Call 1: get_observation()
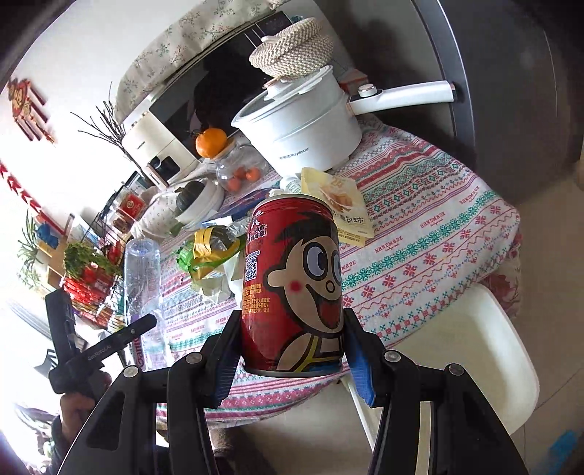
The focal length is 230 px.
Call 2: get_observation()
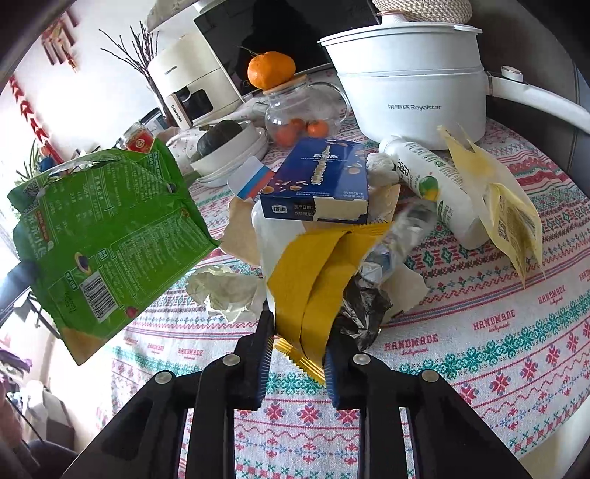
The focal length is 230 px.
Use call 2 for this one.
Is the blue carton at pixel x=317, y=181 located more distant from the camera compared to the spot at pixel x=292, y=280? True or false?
True

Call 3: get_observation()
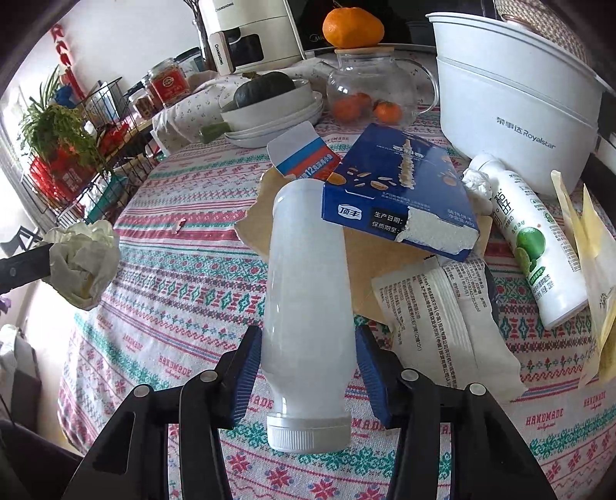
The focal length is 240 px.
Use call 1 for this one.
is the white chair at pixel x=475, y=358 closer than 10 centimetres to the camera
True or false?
False

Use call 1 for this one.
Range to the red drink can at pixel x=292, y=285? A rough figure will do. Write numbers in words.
Nine centimetres

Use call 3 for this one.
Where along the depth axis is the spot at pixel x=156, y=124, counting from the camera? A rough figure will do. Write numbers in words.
Forty-eight centimetres

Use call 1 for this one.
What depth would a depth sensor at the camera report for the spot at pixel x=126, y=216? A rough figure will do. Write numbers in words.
Seventy-six centimetres

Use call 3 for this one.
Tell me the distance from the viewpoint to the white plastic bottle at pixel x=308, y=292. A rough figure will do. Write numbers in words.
Eleven centimetres

